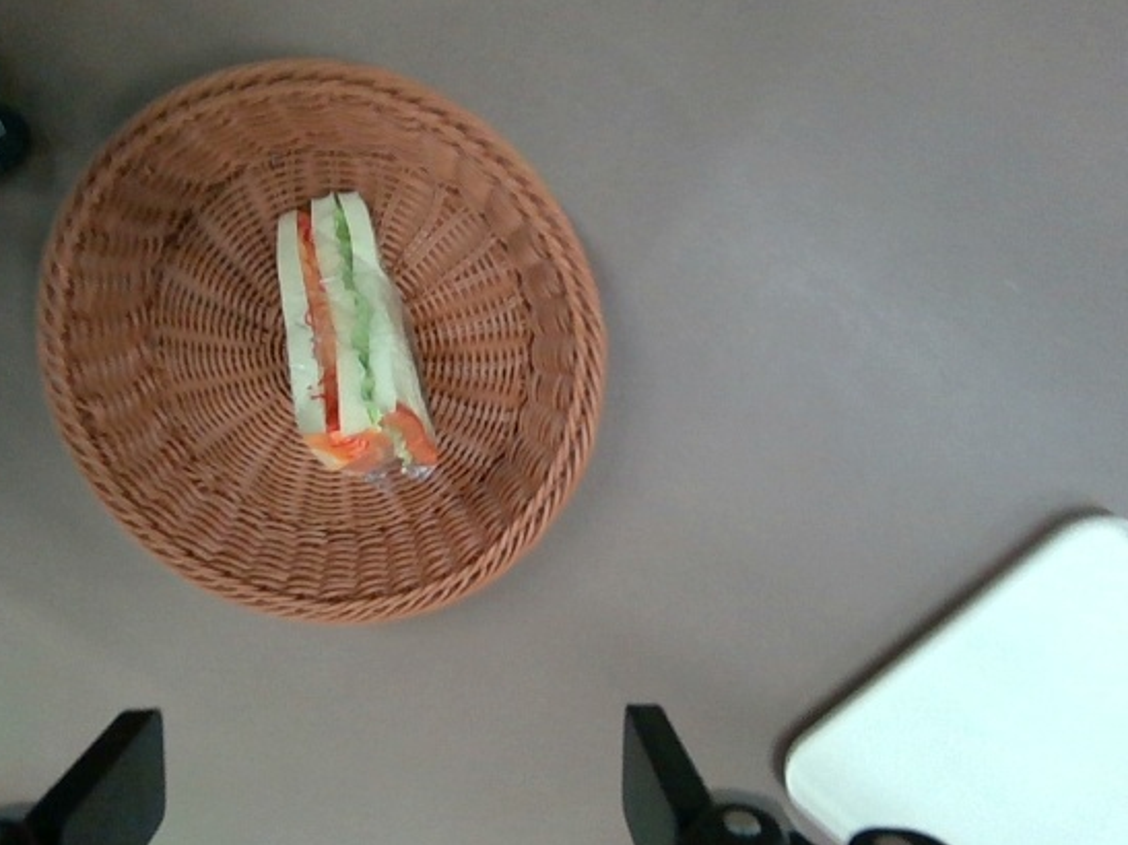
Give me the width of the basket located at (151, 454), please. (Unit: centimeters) 28.7cm
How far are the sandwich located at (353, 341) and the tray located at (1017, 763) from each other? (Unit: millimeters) 489mm
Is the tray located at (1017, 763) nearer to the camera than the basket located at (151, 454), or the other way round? The basket
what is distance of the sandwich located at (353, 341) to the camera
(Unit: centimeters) 39.6cm
